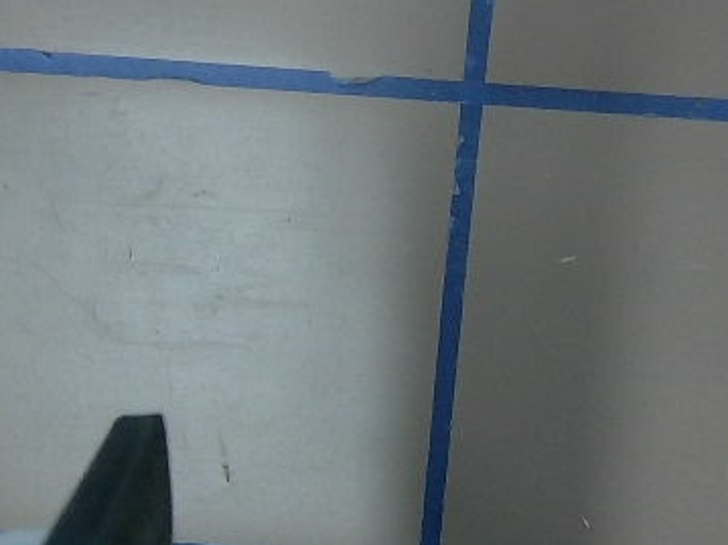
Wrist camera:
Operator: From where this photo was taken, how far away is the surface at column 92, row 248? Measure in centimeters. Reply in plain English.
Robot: Somewhere near 44.2 centimetres.
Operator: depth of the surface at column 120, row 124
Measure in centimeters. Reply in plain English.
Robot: 42.5 centimetres from the camera.
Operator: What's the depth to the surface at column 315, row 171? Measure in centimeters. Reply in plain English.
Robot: The surface at column 315, row 171 sits about 42.9 centimetres away.
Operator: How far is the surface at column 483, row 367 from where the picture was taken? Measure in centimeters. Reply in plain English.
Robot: Somewhere near 45.4 centimetres.
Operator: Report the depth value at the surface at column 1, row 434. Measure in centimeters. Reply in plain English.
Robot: About 47.1 centimetres from the camera.
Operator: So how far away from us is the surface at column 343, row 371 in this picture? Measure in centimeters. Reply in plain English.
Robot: Depth: 45.6 centimetres.
